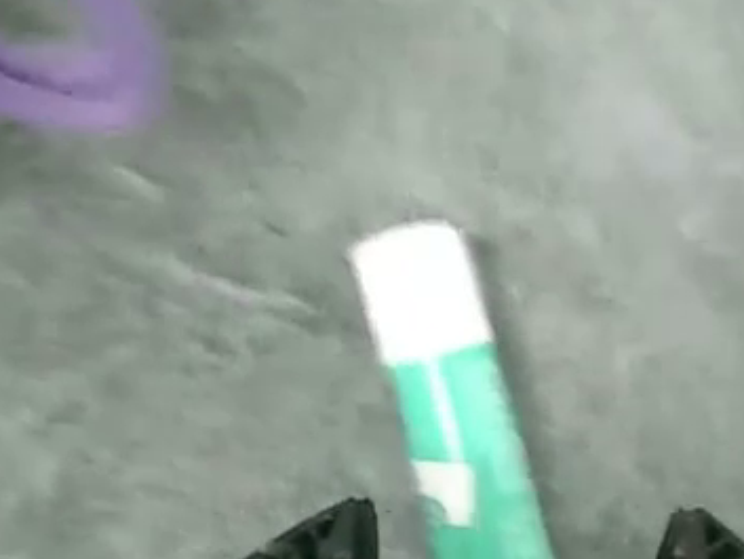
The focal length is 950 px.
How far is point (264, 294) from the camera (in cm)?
17.9
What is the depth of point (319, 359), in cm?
17.9
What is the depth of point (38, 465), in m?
0.170
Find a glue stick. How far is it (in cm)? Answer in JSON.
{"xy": [416, 271], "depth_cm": 16.9}
